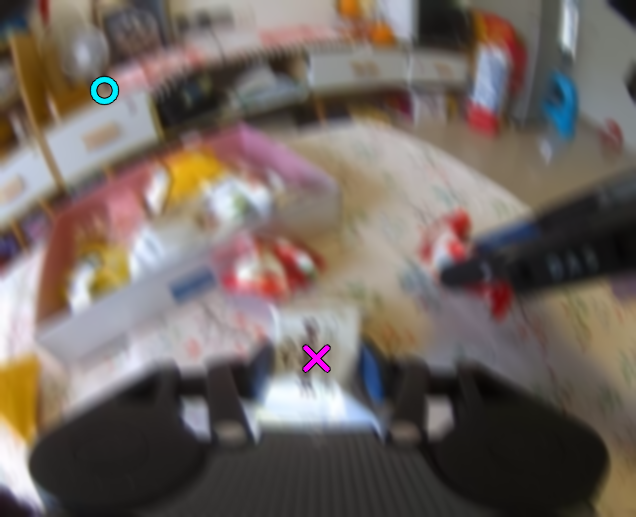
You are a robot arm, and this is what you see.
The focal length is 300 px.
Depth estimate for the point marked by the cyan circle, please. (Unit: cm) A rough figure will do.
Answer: 62 centimetres
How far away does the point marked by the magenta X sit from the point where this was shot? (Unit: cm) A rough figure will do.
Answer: 14 centimetres
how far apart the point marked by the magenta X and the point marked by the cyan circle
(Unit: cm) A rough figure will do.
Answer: 105 centimetres
